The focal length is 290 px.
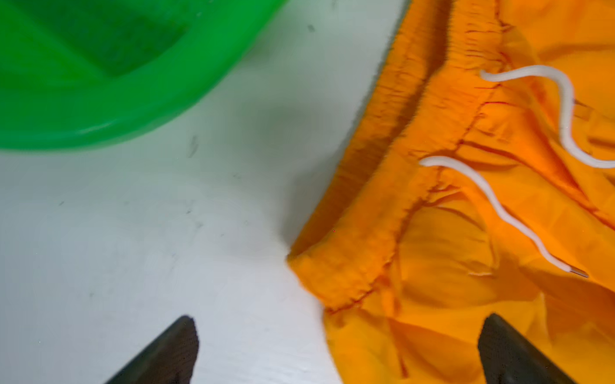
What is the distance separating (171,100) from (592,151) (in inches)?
10.22

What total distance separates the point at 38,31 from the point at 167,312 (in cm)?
16.1

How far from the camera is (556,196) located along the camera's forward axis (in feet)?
0.568

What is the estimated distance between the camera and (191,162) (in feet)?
0.599

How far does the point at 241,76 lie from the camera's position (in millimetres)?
187

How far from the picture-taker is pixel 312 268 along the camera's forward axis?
6.43 inches

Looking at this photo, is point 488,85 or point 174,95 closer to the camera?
point 174,95

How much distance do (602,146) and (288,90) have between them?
22.6cm

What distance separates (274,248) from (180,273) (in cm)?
5.4

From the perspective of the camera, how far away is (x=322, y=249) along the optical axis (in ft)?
0.540

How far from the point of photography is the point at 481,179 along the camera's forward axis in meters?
0.173

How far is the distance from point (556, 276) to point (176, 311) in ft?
0.795

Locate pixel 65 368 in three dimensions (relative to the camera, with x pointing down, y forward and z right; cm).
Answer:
(8.4, 17.4, -12.3)

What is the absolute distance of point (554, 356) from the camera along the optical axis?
16.4cm

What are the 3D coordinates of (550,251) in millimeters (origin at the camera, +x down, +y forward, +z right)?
(38, 186, 165)

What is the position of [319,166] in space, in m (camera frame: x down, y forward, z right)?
(-0.016, 0.191, 0.009)

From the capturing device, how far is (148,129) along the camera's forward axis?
0.315 feet

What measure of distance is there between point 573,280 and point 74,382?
0.990ft

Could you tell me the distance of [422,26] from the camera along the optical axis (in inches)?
7.66

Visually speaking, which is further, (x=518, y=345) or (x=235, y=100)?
(x=235, y=100)

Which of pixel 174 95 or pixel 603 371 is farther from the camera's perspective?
pixel 603 371
